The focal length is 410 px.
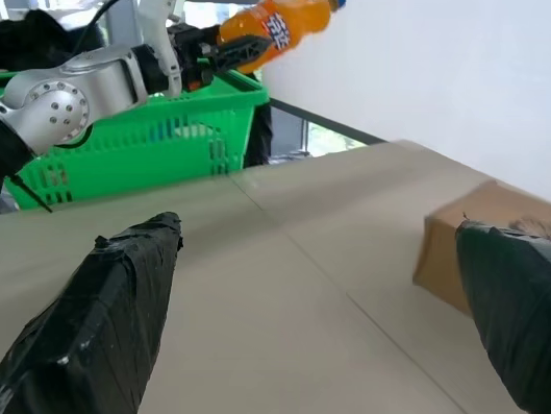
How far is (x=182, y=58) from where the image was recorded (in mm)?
394

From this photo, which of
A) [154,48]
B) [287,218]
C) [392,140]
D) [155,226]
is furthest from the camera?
[392,140]

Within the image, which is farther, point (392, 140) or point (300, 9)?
point (392, 140)

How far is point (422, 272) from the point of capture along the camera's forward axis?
1.365ft

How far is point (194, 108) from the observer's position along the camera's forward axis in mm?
589

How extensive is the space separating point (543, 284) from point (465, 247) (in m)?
0.03

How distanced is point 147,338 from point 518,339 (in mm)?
69

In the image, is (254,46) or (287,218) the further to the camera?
(287,218)

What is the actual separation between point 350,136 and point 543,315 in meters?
0.96

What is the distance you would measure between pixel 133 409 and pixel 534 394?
0.07m

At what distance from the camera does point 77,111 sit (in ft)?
1.13

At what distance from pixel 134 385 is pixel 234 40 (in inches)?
15.41

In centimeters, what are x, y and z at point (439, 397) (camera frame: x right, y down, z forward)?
(12.6, 14.7, 31.7)

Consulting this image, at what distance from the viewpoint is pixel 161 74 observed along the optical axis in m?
0.38

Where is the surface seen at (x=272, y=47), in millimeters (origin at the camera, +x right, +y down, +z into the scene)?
(-3, -168, 431)

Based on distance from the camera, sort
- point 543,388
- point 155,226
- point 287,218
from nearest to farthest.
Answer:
point 543,388
point 155,226
point 287,218

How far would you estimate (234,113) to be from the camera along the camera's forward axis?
2.069 feet

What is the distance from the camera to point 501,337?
0.08 metres

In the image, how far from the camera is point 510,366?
3.08 inches

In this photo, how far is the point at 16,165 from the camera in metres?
0.34

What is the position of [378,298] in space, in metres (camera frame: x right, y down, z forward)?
(0.104, 0.092, 0.417)

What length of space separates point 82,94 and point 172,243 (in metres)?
0.30

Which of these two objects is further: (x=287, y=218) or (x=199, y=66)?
(x=287, y=218)
